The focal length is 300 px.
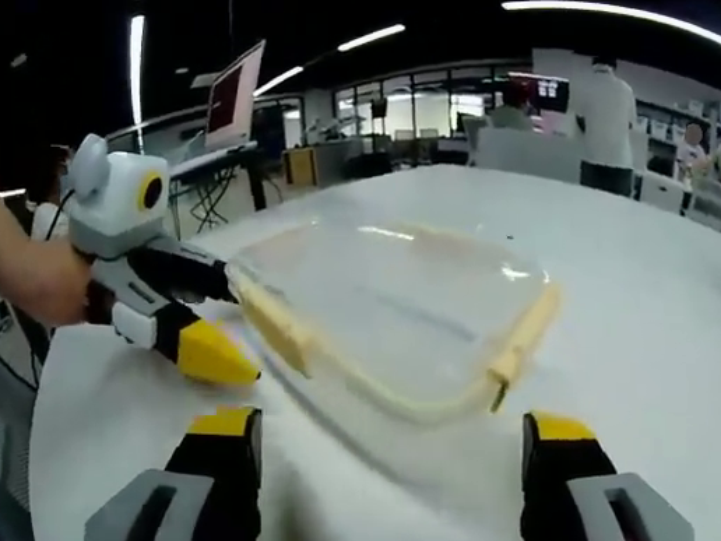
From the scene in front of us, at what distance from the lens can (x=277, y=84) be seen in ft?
16.688

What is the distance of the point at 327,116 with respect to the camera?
18.479 ft

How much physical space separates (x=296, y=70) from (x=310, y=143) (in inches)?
62.12

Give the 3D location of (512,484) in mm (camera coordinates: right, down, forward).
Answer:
(67, 97, 96)

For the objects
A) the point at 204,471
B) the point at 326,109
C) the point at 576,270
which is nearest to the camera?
the point at 204,471

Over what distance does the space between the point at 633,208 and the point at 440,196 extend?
19.14 inches

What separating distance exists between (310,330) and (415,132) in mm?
5489

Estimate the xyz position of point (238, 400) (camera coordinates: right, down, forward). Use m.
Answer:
(-0.079, 0.081, 0.165)

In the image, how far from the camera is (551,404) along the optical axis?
0.129 m

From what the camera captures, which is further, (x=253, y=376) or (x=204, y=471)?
(x=253, y=376)

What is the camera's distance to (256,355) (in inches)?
7.95

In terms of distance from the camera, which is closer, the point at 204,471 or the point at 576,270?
the point at 204,471

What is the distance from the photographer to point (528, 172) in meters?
1.031

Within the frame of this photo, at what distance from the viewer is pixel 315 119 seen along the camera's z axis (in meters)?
5.504

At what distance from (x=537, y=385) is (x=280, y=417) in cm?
15.3

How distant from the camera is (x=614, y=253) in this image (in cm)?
28.1

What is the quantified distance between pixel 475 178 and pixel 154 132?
613.2 centimetres

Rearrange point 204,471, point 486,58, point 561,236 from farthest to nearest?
point 486,58 → point 561,236 → point 204,471

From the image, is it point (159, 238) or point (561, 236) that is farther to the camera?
point (561, 236)

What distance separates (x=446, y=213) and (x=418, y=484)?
41.3 cm

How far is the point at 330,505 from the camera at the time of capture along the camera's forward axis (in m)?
0.102

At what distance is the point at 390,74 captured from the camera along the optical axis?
4934 millimetres

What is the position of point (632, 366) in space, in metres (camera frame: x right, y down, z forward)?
(0.184, 0.064, 0.131)
